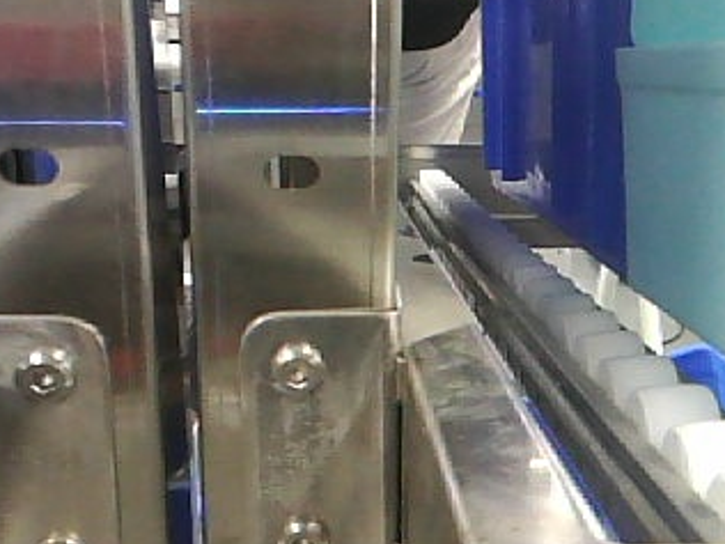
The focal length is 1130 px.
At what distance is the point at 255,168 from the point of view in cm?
25.9

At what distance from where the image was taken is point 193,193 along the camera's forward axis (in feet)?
0.847

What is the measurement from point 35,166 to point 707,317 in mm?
222

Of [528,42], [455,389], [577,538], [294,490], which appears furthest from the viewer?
[528,42]

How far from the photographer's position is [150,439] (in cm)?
27.7

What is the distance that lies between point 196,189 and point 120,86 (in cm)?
2.7

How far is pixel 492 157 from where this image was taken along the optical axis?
0.783 metres

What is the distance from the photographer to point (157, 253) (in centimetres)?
26.9

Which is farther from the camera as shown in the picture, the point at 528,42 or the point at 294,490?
the point at 528,42

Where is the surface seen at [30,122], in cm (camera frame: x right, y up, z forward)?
(-7.3, 3.3, 25.5)

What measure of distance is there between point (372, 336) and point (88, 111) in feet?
0.277

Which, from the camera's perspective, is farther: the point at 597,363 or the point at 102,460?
the point at 597,363

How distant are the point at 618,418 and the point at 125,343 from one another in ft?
0.505

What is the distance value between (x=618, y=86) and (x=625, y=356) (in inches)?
5.62

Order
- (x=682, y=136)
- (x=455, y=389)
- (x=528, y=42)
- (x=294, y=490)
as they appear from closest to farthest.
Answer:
(x=455, y=389) < (x=294, y=490) < (x=682, y=136) < (x=528, y=42)

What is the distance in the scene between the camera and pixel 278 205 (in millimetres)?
264

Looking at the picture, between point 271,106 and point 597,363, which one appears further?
point 597,363

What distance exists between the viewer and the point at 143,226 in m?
0.261

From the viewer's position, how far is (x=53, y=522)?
0.935 ft

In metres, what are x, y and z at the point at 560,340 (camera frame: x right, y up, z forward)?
(0.076, -0.026, 0.431)

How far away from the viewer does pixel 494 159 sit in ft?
2.542

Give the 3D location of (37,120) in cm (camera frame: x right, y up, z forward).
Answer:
(-7.1, 3.3, 25.4)

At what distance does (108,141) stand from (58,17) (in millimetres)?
27
